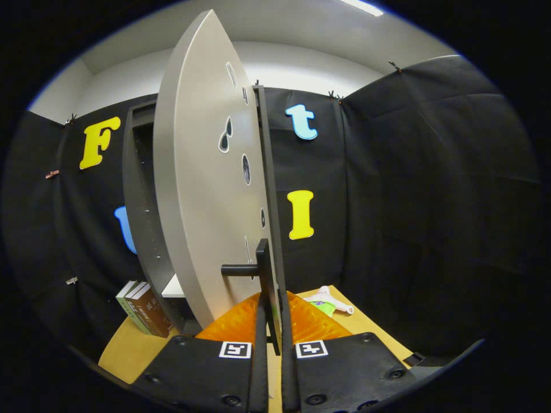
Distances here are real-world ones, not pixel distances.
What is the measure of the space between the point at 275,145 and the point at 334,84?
0.79 m

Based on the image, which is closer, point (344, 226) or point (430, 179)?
point (430, 179)

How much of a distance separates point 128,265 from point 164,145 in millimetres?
897

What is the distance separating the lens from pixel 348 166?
1.02m

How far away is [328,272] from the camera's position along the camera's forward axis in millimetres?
1067

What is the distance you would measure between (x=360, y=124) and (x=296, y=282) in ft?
3.64

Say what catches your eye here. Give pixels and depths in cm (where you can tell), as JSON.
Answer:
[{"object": "cabinet", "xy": [139, 189]}, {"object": "black bar handle", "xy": [262, 267], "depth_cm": 10.5}, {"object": "yellow-brown table", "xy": [129, 353]}, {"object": "pale shelf", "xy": [173, 287]}]

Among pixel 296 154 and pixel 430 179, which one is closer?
pixel 430 179

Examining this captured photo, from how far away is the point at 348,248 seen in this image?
3.491 ft

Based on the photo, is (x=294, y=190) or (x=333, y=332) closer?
(x=333, y=332)

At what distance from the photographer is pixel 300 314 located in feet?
0.30

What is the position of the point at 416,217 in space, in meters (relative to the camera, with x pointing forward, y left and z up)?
(0.656, -0.621, -0.048)

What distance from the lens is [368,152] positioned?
2.898 ft

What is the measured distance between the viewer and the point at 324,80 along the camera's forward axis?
39.63 inches

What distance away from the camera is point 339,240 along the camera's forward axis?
1.05m

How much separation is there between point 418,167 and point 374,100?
46.4 centimetres

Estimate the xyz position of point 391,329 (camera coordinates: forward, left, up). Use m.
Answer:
(0.710, -0.695, -0.824)

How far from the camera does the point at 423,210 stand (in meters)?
0.62
